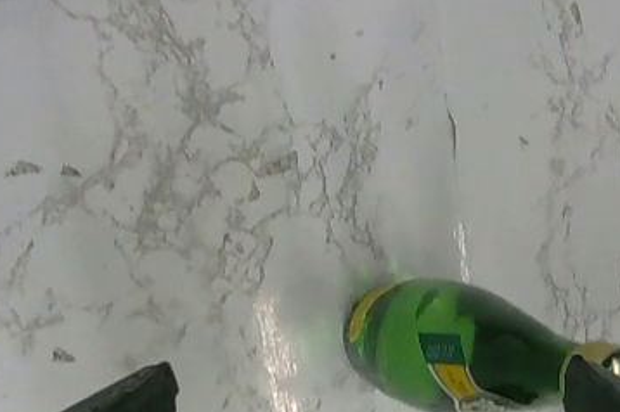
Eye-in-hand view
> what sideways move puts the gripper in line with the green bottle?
3.3 centimetres to the right
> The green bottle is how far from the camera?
about 30.4 centimetres
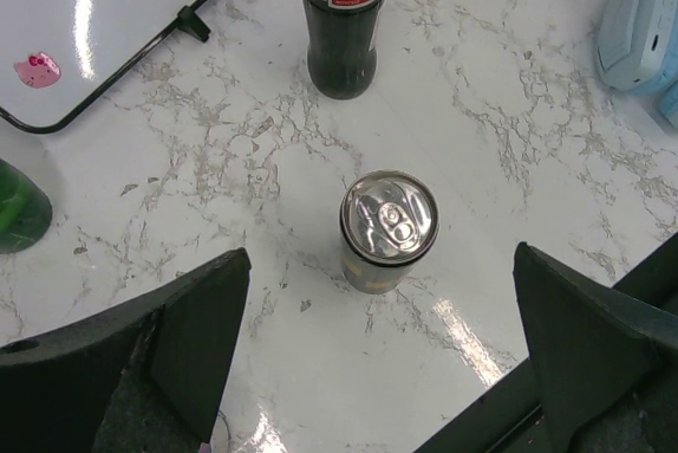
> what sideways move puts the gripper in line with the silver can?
0.5 centimetres to the right
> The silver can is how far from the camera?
about 25.8 centimetres
